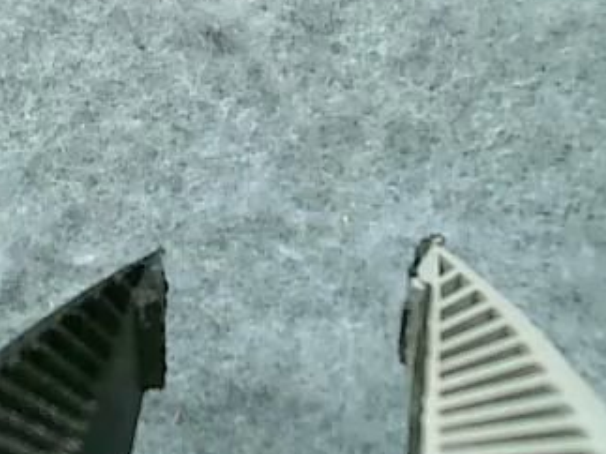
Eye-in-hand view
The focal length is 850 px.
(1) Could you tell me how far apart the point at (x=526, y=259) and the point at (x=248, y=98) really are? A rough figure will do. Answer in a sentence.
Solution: The estimated distance from the point at (x=248, y=98) to the point at (x=526, y=259) is 5 cm.
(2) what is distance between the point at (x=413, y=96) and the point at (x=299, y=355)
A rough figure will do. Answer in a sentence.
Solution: A string stretched from the point at (x=413, y=96) to the point at (x=299, y=355) would measure 5 cm.
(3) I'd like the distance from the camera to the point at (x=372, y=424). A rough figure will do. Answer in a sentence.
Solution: The camera's distance to the point at (x=372, y=424) comes out to 14 cm.
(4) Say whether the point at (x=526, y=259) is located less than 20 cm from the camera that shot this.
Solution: yes
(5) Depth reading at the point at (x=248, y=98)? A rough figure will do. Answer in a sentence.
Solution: The camera sees the point at (x=248, y=98) at a depth of 14 cm.
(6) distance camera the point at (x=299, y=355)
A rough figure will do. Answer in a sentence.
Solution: The estimated depth of the point at (x=299, y=355) from the camera is 14 cm.
